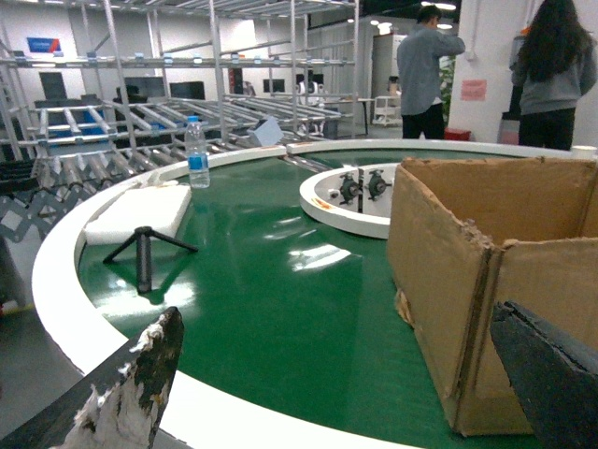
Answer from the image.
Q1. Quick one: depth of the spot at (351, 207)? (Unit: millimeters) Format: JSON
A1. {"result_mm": 1127}

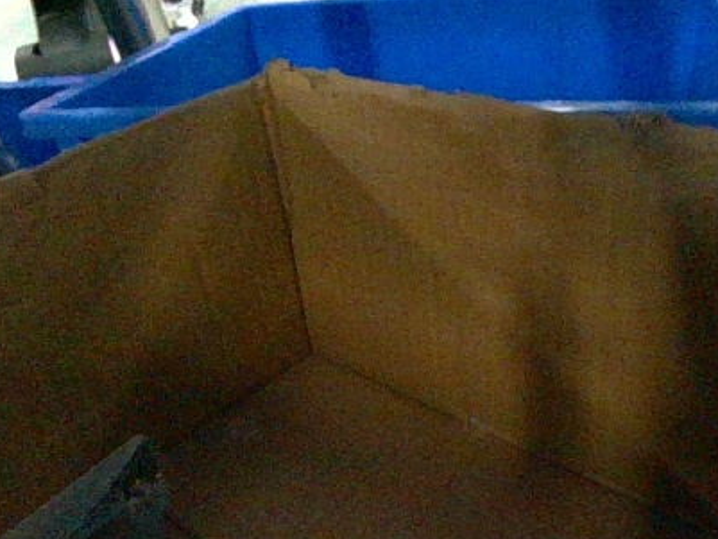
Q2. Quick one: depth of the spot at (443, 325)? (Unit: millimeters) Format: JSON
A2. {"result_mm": 400}

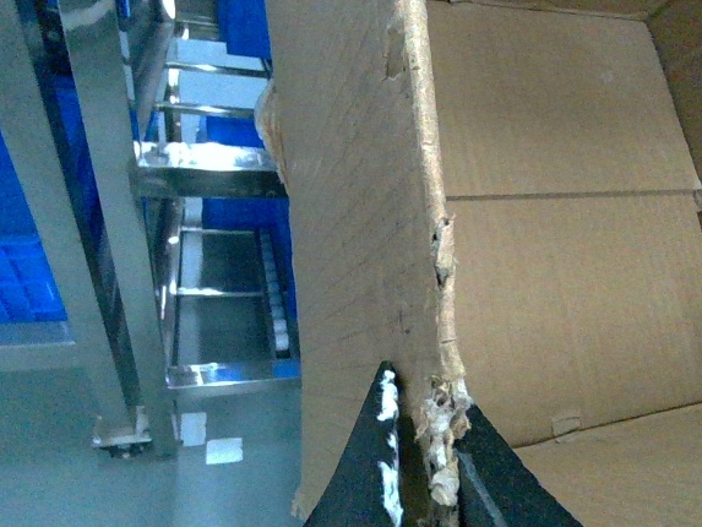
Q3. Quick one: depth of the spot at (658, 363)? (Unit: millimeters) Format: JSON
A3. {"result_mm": 313}

